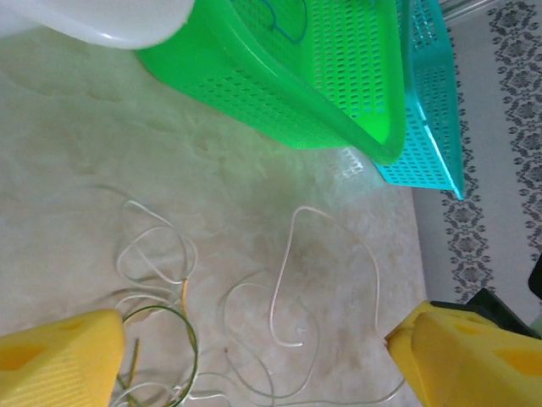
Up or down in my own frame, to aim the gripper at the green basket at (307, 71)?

Up.

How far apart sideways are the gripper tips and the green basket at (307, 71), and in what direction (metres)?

0.04 m to the right.

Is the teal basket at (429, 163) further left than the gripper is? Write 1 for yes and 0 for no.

0

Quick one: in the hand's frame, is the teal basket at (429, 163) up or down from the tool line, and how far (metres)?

0.07 m down.

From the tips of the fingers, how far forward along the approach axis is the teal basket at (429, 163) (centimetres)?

36 cm.

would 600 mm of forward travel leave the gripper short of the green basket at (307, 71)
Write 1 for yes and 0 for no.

0

